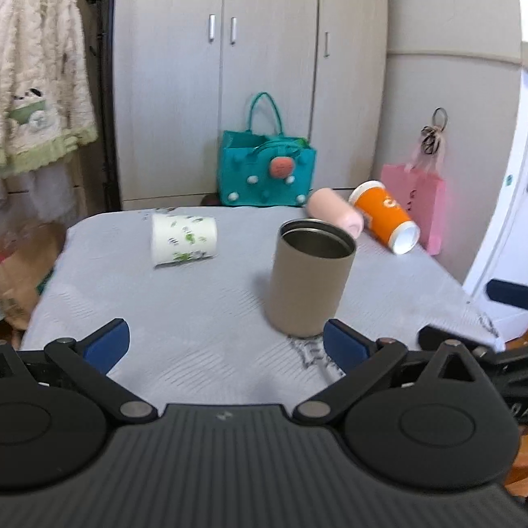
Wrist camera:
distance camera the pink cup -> 0.472 m
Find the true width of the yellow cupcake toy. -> yellow cupcake toy not visible
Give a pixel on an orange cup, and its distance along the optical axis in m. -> [384, 217], 0.471 m
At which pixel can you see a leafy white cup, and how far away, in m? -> [185, 240], 0.374 m
